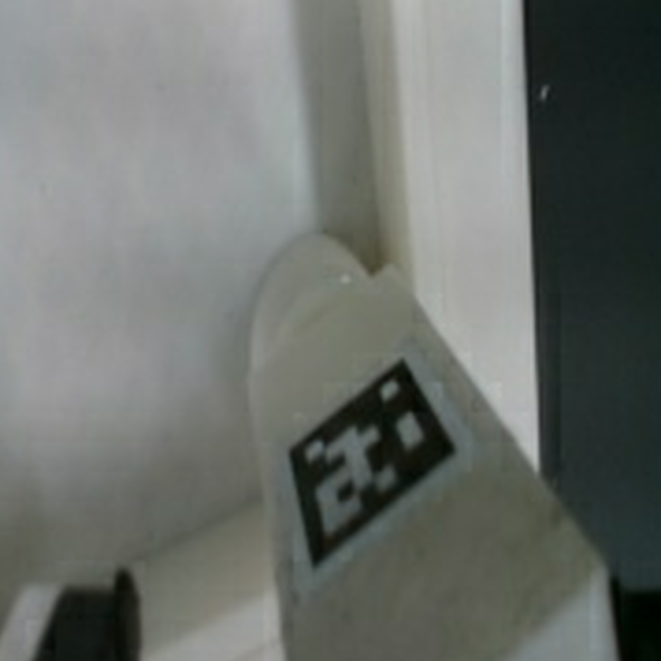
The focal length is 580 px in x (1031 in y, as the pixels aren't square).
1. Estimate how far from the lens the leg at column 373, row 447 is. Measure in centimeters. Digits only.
8.3
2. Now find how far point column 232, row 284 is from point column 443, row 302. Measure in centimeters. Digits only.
5.0
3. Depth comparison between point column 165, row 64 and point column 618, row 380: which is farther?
point column 618, row 380
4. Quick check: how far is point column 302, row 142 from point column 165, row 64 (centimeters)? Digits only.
3.2
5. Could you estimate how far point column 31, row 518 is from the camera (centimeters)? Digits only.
13.8
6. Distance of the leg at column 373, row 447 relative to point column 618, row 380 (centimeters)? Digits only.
12.0
